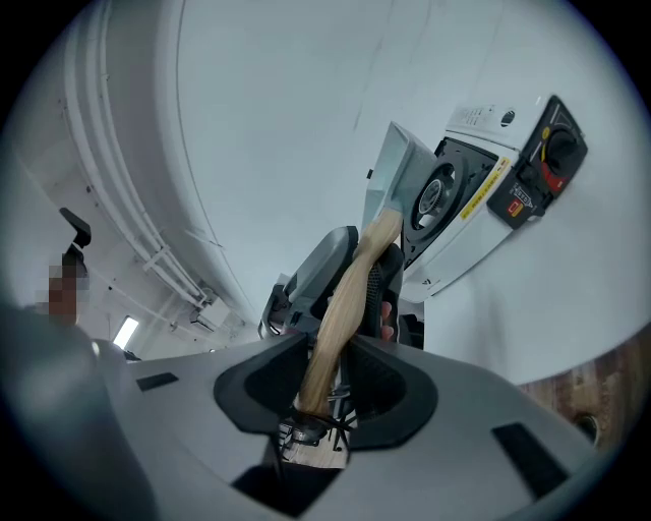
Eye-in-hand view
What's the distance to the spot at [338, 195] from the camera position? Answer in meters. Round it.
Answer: The depth is 0.65 meters.
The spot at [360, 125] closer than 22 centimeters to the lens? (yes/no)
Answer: No
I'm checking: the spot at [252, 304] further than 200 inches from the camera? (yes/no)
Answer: No
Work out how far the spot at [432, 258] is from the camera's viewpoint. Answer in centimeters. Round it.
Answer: About 18 centimeters from the camera.
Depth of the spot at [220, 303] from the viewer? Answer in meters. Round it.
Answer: Roughly 2.84 meters from the viewpoint.
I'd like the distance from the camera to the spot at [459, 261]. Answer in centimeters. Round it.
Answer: The depth is 17 centimeters.
